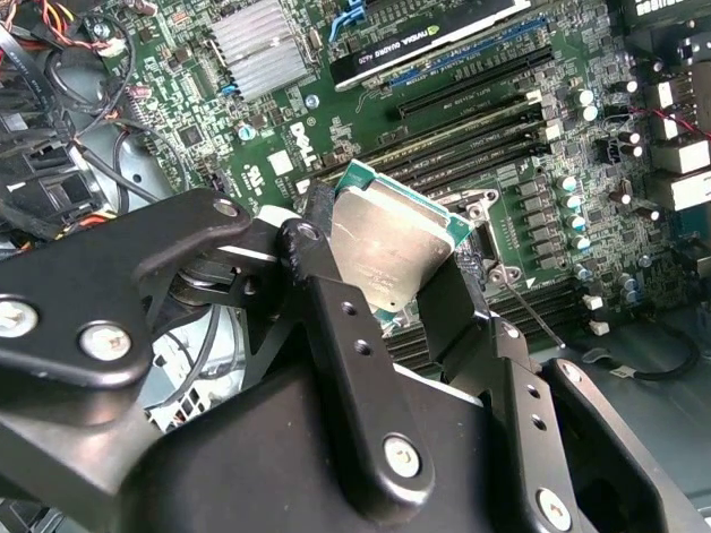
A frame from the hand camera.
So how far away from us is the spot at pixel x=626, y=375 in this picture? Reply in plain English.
In this image, the depth of the spot at pixel x=626, y=375 is roughly 26.9 cm.
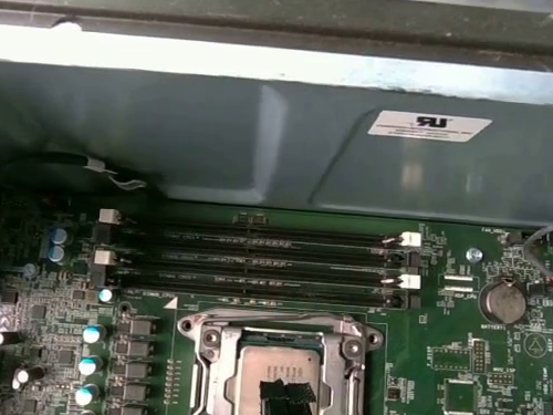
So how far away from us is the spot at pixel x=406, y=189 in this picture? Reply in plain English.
In this image, the depth of the spot at pixel x=406, y=189 is roughly 19.1 cm.
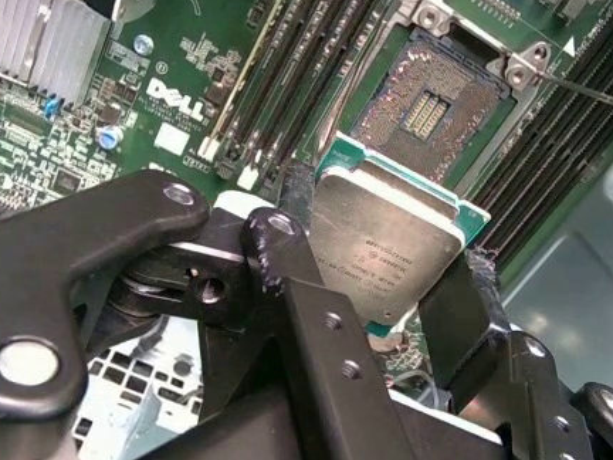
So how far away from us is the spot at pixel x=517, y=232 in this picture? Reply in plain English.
In this image, the depth of the spot at pixel x=517, y=232 is roughly 27.9 cm.
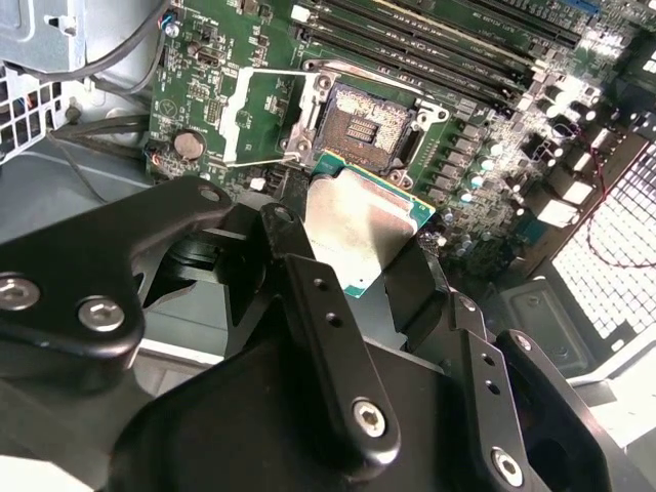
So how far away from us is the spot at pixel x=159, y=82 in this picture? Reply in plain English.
In this image, the depth of the spot at pixel x=159, y=82 is roughly 26.9 cm.
